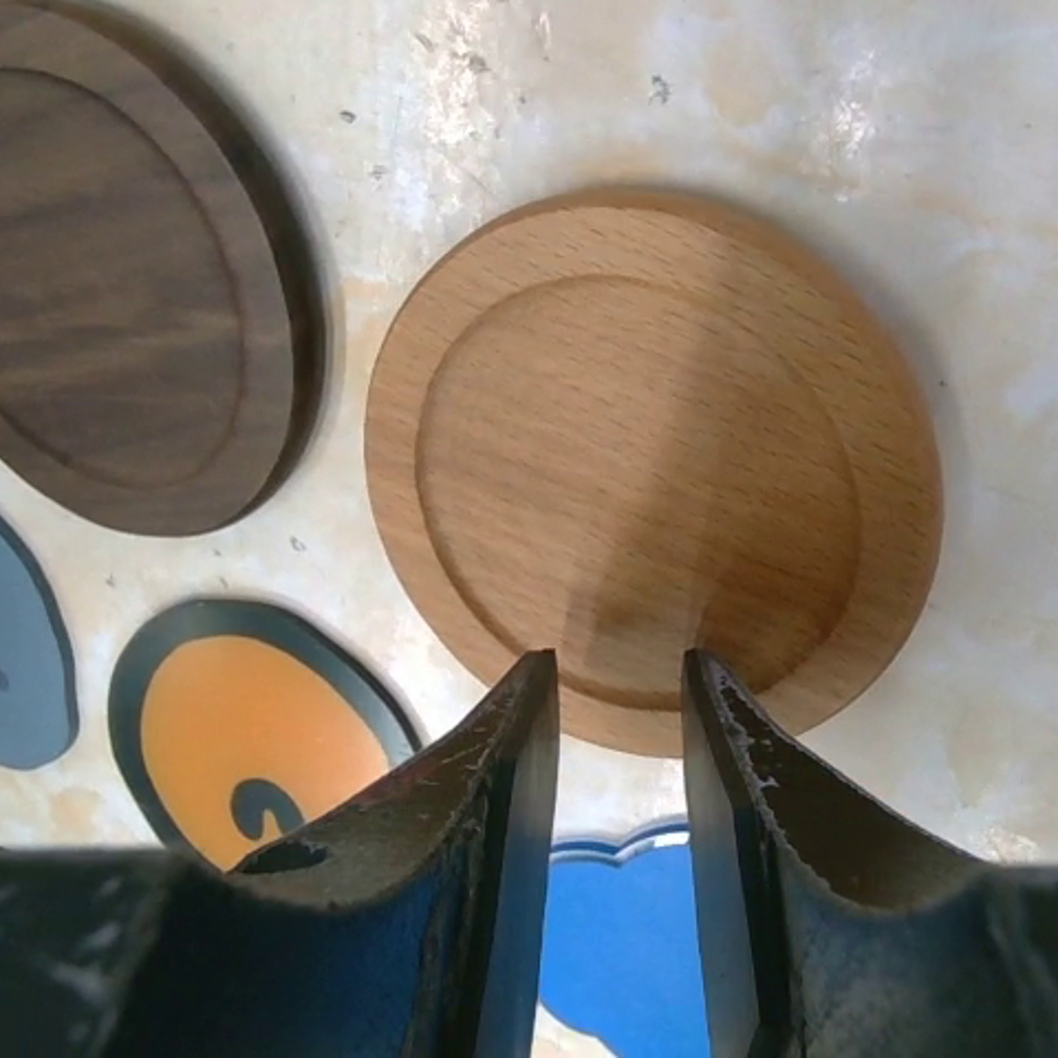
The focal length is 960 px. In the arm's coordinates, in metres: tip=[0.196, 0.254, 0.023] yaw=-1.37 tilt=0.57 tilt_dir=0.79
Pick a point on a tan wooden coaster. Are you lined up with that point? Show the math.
Tan wooden coaster: pixel (655, 490)
Spot straight below the gripper: (634, 648)
Offset right in the picture ≈ 0.004 m
Offset up in the picture ≈ 0.028 m
Picture right, in the arm's axes = (cos(yaw), sin(yaw)) = (cos(-1.37), sin(-1.37)) = (0.199, -0.980)
Picture up, in the arm's axes = (-sin(yaw), cos(yaw)) = (0.980, 0.199)
Move = offset right × picture right + offset up × picture up = 0.004 × (0.199, -0.980) + 0.028 × (0.980, 0.199) = (0.028, 0.002) m
Target = tip + move = (0.196, 0.254) + (0.028, 0.002) = (0.224, 0.256) m
Length of the move = √(0.028² + 0.002²) = 0.028 m
Lined up (within 0.02 m)? 0.028 ≥ 0.02, so no
